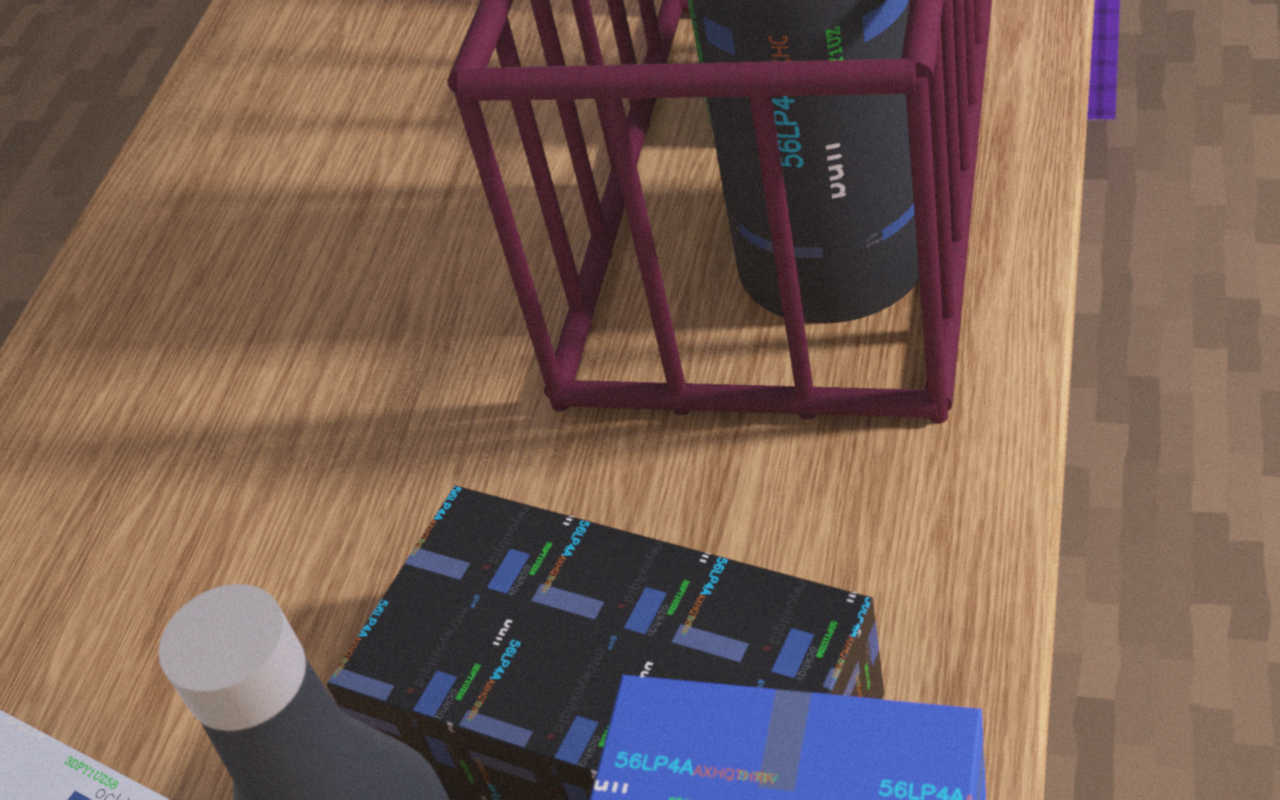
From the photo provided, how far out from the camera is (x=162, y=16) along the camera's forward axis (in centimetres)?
219.3

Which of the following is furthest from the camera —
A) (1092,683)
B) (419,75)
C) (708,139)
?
(1092,683)

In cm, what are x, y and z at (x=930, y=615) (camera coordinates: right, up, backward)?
(10.9, -8.1, -64.8)

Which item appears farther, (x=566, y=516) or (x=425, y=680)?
(x=566, y=516)

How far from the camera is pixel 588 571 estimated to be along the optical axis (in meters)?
0.61

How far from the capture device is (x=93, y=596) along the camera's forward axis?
2.383 feet

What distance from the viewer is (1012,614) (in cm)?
64.2

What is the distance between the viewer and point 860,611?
1.904ft

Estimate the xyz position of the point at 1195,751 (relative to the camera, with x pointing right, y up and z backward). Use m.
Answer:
(0.409, -0.259, -1.267)

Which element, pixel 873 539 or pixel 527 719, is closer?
pixel 527 719

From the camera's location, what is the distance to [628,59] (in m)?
0.84

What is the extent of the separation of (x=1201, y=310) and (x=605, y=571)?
108.9 cm

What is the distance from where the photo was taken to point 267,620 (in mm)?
403

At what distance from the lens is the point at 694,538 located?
69.2 cm

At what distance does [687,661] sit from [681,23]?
1.499 feet

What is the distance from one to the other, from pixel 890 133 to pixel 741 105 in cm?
6.3

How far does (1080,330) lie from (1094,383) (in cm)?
6.6
